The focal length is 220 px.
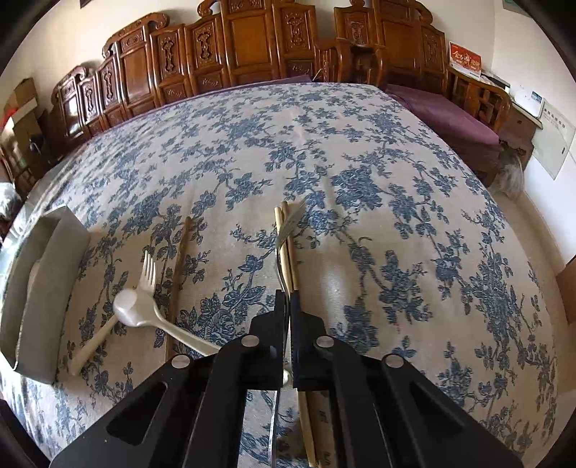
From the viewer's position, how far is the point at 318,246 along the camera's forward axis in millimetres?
168

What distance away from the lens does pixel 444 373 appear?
99 mm

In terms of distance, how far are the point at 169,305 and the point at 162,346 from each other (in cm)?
3.3

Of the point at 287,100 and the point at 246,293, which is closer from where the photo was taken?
the point at 246,293

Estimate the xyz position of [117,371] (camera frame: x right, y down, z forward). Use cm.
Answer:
(-13.1, 10.0, 11.2)

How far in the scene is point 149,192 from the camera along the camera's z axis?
0.234 metres

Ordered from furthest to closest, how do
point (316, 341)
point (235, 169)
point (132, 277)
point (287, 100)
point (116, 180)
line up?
1. point (287, 100)
2. point (116, 180)
3. point (235, 169)
4. point (132, 277)
5. point (316, 341)

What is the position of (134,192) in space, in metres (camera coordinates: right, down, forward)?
(-0.204, -0.068, 0.240)

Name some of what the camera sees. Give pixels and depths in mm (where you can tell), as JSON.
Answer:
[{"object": "metal fork", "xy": [284, 238]}, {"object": "chopsticks", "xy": [288, 259], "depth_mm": 160}]

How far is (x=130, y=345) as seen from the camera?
0.126 metres

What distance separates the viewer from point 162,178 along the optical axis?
24.8cm

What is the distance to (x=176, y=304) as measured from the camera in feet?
0.482

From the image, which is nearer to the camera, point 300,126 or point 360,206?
point 360,206

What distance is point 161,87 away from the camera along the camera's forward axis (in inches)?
34.95

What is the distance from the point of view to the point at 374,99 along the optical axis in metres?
0.382

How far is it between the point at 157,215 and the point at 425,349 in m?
0.266

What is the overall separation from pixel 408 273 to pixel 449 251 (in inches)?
2.07

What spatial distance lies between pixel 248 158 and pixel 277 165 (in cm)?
4.1
